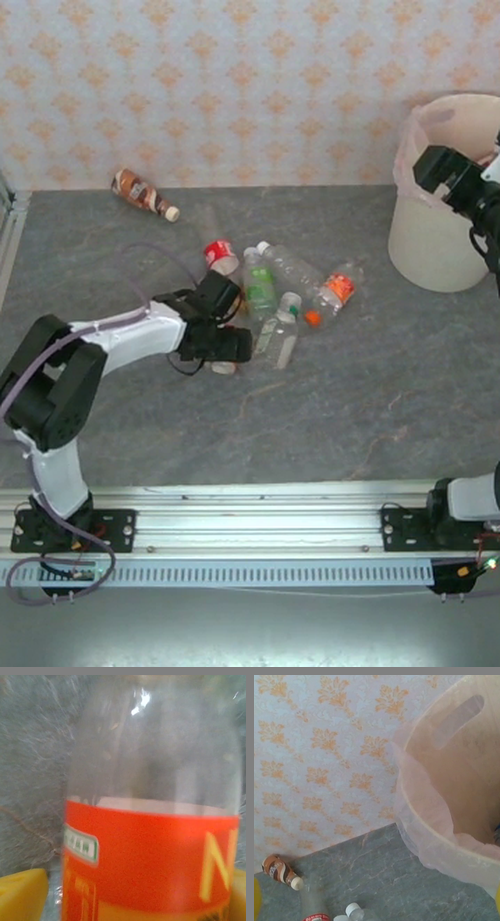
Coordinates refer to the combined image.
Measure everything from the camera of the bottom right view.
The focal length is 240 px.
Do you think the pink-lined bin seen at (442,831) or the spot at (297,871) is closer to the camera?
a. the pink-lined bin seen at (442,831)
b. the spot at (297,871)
a
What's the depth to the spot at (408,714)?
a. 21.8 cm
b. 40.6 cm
b
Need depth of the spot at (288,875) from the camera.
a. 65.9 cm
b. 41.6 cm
a
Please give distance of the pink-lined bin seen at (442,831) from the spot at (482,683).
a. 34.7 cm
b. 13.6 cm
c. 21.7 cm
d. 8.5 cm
c
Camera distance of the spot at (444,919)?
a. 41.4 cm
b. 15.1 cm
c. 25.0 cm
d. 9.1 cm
a
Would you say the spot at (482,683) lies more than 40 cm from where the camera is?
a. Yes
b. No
b
